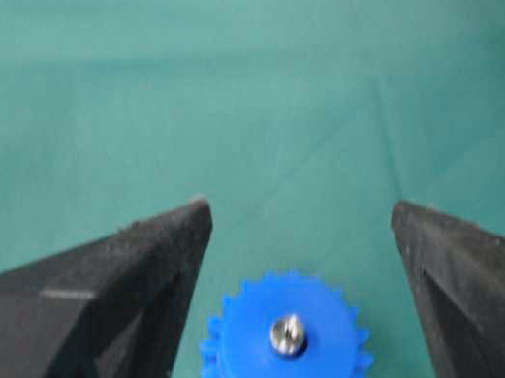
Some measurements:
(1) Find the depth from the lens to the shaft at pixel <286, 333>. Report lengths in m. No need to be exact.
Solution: 0.22 m.
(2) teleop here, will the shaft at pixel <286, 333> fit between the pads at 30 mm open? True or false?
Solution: True.
